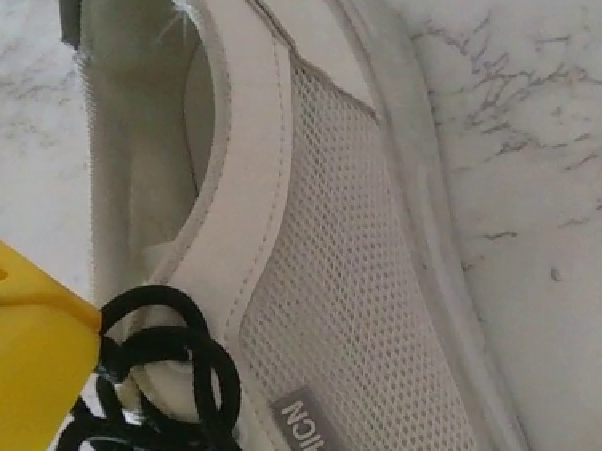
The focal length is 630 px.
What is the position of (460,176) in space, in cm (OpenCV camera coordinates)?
(4.3, -1.3, 17.6)

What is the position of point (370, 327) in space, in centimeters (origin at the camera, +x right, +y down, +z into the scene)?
(1.5, 2.2, 13.6)

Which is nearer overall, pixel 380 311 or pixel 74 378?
pixel 74 378

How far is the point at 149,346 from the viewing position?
12.0 centimetres

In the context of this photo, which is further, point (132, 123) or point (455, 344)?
point (132, 123)

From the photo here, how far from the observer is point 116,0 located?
172 millimetres

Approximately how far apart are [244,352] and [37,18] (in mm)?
270

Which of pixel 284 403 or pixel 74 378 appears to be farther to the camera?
pixel 284 403

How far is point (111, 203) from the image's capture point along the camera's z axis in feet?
0.58

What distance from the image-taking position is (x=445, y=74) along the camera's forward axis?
18.4cm

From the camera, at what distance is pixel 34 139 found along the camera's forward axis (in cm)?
31.4

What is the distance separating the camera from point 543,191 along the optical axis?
0.533ft

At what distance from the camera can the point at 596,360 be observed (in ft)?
0.49

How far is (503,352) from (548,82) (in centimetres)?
6.9

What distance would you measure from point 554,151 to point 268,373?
0.302 ft

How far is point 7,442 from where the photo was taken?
0.328 ft

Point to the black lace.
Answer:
[180,439]

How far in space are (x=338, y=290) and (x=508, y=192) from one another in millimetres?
60
